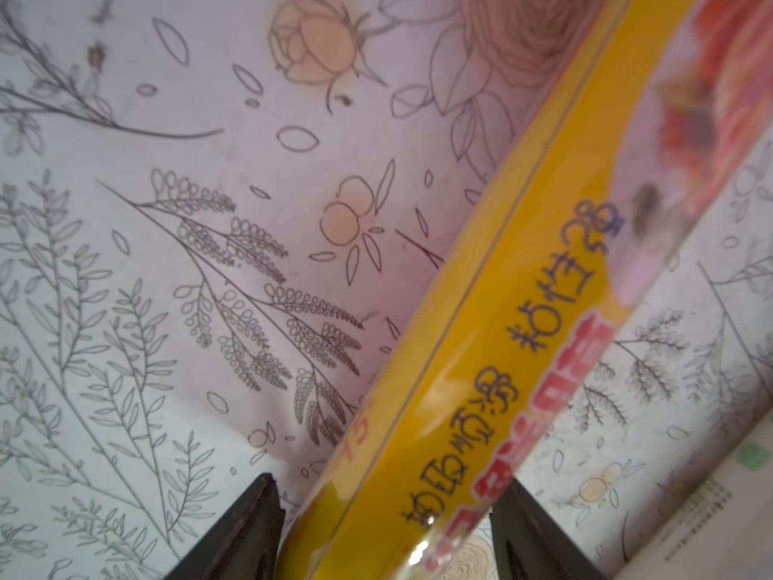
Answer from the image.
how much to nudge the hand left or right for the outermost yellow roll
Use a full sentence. Seen from the wrist camera, the outermost yellow roll is offset from the fingertips by 0.3 centimeters to the left.
